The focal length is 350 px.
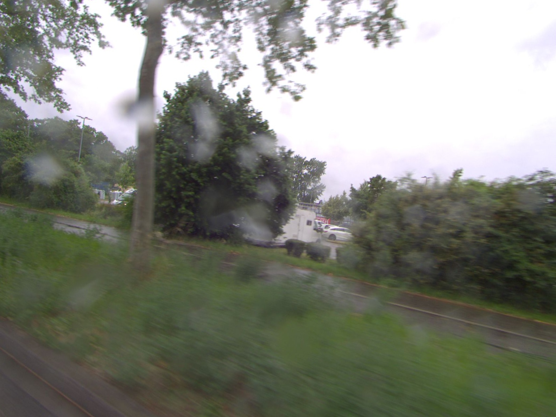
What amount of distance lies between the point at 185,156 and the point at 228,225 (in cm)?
342

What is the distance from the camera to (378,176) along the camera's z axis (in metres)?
34.0

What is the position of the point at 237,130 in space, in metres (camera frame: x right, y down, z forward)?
(-1.61, -3.02, 14.21)

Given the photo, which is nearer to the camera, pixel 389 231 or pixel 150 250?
pixel 150 250

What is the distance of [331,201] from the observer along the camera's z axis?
5520cm

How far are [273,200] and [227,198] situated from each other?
157 inches

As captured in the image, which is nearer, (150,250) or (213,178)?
(150,250)

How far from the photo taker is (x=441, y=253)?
28.4 ft

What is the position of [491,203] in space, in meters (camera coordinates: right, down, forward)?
(5.53, -0.14, 8.72)

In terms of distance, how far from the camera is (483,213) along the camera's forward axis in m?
8.54

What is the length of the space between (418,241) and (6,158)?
3033cm

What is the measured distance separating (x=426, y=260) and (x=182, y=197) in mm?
9074

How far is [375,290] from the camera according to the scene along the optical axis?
920cm

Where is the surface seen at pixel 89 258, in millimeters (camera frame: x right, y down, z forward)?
(-3421, 871, 6530)

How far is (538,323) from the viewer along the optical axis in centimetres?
727

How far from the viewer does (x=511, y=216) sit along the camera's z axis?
27.2 feet

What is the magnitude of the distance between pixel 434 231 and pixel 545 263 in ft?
8.34

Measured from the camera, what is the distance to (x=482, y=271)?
28.1 ft

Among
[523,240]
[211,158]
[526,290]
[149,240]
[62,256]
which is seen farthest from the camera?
[211,158]

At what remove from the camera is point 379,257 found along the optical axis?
9.91 meters

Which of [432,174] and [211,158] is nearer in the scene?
[432,174]

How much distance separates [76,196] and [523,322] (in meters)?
22.9

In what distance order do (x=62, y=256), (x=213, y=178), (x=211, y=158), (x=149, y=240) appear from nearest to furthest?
1. (x=149, y=240)
2. (x=62, y=256)
3. (x=211, y=158)
4. (x=213, y=178)
